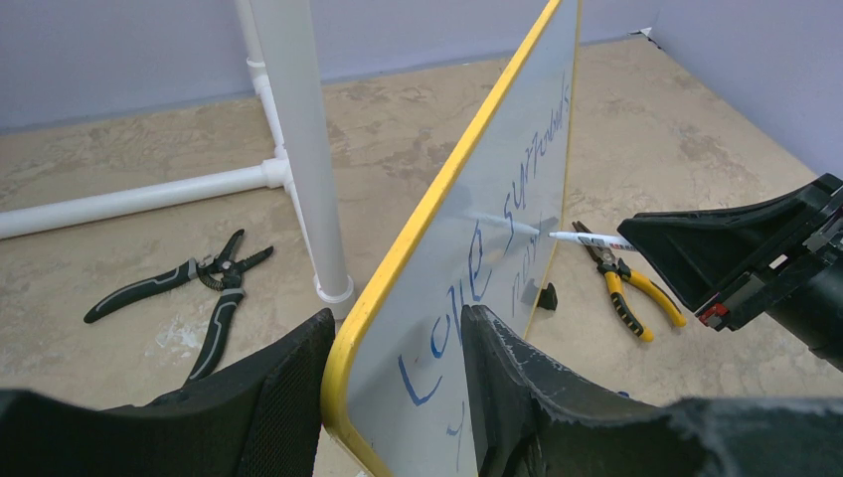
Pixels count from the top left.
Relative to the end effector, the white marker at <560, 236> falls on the right.
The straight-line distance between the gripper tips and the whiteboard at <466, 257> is 5.7 cm.
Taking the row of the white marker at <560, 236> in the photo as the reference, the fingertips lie below it.
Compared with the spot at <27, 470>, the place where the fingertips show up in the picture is higher.
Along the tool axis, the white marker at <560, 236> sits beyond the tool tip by 22.8 cm.
